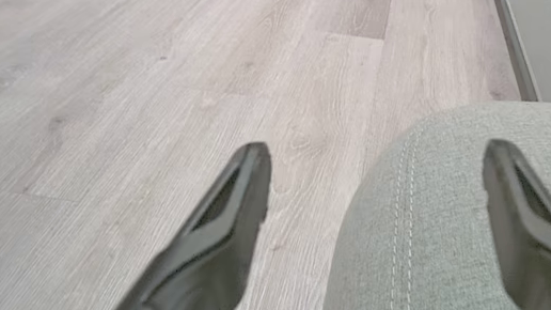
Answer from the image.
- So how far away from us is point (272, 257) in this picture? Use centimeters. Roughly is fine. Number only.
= 70
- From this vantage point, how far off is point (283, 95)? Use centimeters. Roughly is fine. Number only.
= 98
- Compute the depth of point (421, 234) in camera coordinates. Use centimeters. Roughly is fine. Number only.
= 27
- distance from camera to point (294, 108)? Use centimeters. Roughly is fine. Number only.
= 95
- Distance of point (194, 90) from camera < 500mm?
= No.
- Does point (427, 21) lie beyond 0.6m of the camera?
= Yes.
